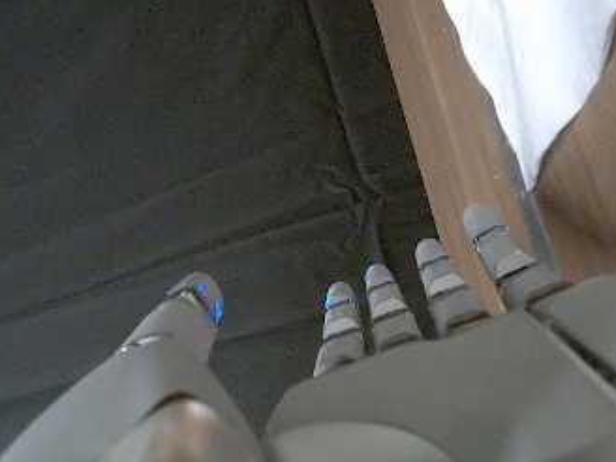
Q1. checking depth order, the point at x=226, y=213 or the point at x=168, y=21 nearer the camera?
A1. point at x=226, y=213

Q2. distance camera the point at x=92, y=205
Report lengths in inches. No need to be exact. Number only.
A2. 22

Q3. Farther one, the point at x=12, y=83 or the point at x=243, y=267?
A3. point at x=12, y=83

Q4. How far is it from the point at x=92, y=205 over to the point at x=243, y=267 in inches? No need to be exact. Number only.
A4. 9

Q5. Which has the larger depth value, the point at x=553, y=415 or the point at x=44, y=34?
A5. point at x=44, y=34

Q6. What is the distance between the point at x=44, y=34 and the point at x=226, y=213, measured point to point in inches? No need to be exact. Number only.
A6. 16

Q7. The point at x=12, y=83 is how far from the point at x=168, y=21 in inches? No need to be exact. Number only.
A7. 10

